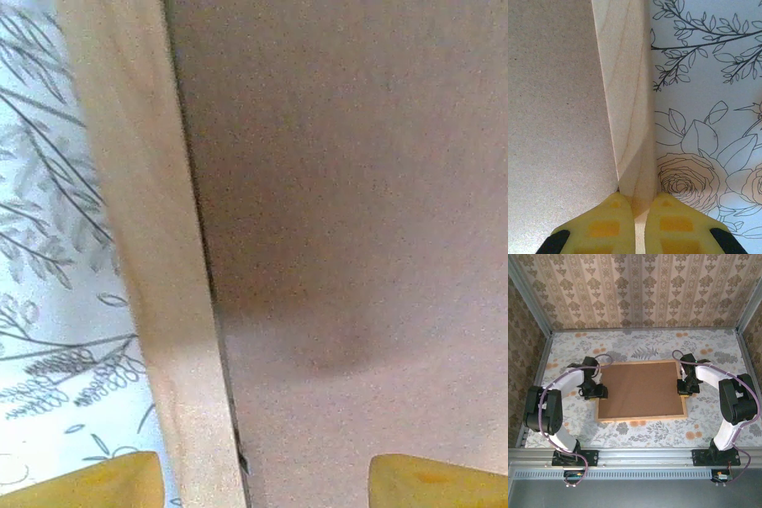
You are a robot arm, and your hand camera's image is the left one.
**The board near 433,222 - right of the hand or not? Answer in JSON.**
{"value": true}

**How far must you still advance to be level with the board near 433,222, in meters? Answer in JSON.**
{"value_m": 0.028}

